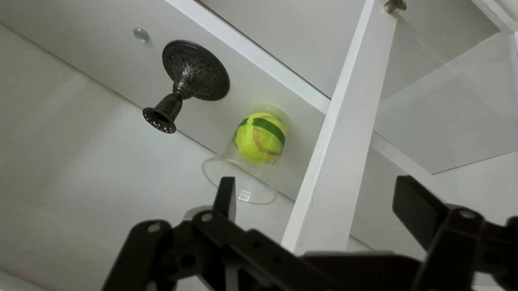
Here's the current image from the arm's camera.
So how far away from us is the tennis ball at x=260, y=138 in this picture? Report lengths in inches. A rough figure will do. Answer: Approx. 14 inches.
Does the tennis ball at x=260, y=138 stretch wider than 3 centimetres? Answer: Yep.
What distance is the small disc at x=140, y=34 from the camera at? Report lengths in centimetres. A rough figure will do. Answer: Approx. 35 centimetres.
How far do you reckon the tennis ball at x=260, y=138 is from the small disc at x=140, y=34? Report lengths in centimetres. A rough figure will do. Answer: Approx. 19 centimetres.
